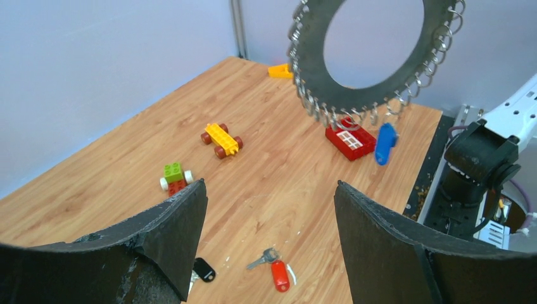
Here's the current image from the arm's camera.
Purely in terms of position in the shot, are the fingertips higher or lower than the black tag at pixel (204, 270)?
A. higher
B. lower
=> A
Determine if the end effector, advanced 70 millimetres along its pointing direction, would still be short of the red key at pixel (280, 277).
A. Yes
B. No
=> B
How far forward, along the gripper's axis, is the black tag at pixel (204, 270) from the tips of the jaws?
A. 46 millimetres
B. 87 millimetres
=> A
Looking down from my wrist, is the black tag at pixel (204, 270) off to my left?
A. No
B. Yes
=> B
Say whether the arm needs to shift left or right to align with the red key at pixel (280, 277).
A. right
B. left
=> A
